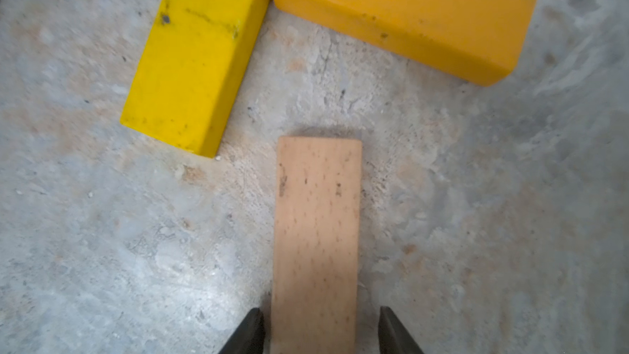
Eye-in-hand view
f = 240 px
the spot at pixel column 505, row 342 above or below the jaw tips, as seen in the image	below
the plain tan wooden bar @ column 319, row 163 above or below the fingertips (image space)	above
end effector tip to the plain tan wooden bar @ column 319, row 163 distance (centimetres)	5.8
